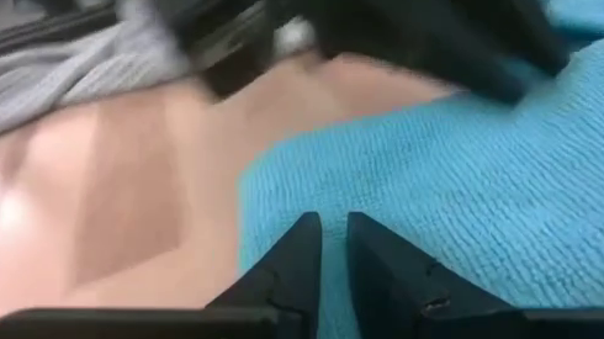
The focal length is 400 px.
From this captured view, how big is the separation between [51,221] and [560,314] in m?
0.201

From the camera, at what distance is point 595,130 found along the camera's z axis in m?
0.123

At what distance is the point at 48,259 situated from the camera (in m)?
0.161

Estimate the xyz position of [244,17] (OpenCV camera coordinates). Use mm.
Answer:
(-20, -54, 140)

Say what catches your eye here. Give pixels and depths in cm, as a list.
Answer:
- folded bright blue microfibre towel (478, 217): 10.8 cm

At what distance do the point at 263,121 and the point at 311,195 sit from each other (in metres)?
0.097

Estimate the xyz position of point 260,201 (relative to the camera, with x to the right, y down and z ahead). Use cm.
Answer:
(-1.3, 1.0, 12.8)

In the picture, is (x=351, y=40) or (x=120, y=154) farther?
(x=120, y=154)

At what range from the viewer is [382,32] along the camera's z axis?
0.149m

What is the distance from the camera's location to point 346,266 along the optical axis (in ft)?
0.341

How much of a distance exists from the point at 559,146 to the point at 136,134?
206 millimetres

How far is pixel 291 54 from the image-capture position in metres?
0.278

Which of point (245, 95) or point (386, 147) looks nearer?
point (386, 147)

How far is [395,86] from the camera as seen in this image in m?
0.211

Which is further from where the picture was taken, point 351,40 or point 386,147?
point 351,40

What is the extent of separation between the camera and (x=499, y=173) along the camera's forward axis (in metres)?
0.117

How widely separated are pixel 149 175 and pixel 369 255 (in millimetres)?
143

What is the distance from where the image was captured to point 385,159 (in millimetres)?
129
